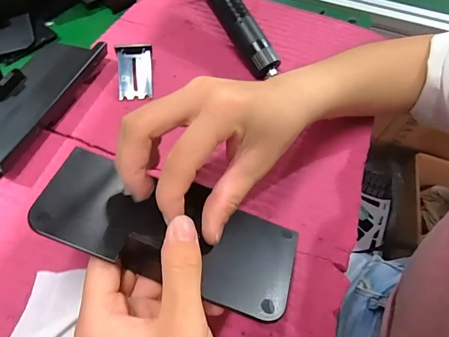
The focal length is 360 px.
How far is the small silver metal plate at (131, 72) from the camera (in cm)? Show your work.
Opposite edges: (133, 45), (137, 100)
Real span ≈ 5.8 cm
Span in the image = √((137 − 133)² + (100 − 45)²) = 55 px
Depth = focal length × real span ÷ span in the image = 360 × 5.8 ÷ 55 = 38.0 cm
